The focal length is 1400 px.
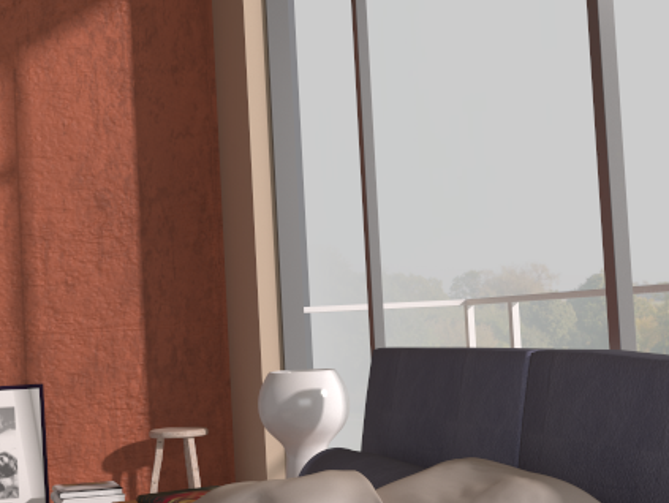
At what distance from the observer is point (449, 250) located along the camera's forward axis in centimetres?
2297

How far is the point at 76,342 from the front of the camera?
586 centimetres

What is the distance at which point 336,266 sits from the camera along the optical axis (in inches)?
934

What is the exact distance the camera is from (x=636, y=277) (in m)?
21.8

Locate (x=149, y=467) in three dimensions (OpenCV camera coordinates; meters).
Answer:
(-0.79, 0.92, 5.92)

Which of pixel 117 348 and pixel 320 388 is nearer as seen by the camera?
pixel 320 388

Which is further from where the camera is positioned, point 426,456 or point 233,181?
point 233,181

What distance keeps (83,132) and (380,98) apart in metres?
17.8

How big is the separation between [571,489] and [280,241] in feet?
12.2

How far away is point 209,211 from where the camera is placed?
6.07 m

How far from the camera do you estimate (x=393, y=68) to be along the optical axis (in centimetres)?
2342

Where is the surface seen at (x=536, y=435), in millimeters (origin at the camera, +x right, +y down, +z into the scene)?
(327, 299, 2306)

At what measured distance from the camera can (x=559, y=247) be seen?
2229cm

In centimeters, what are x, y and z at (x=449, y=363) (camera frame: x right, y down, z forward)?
(22, 21, 272)

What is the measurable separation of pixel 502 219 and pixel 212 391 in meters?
17.0

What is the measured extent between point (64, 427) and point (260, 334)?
99 cm

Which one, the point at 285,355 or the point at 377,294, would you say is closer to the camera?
the point at 377,294

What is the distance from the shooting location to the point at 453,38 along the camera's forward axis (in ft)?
75.6

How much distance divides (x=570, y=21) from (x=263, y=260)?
1762 centimetres

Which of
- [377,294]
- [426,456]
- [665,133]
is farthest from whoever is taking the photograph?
[665,133]

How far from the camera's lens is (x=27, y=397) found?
5770mm

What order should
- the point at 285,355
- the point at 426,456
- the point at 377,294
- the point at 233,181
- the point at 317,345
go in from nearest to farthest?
the point at 426,456, the point at 377,294, the point at 285,355, the point at 233,181, the point at 317,345

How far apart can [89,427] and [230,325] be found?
0.74m
